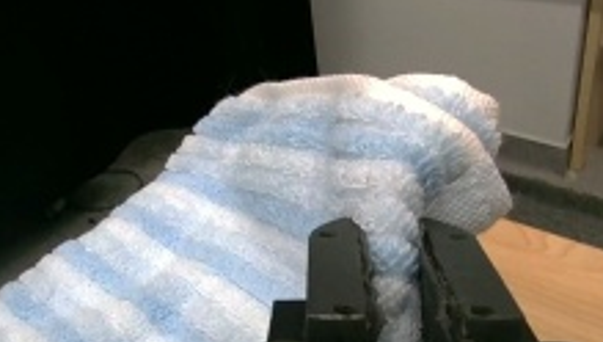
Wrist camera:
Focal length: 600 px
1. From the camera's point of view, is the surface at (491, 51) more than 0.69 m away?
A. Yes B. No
A
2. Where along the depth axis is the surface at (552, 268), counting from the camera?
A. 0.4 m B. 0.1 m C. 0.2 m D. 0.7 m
A
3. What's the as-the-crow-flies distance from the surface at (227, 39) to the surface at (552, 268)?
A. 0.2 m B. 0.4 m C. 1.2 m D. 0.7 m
C
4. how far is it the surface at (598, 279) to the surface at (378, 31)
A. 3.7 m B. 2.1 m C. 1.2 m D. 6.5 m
C
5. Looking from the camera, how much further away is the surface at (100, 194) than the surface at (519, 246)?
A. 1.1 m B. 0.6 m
A
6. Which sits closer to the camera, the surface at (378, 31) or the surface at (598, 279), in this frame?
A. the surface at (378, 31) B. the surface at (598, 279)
B
